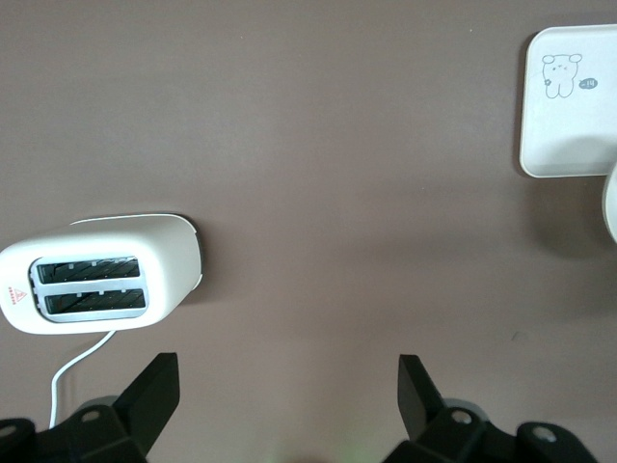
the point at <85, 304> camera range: 51.6 centimetres.
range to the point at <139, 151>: 59.1 centimetres.
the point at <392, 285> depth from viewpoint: 63.9 centimetres.
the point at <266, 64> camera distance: 56.7 centimetres.
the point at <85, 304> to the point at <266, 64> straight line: 43.7 centimetres.
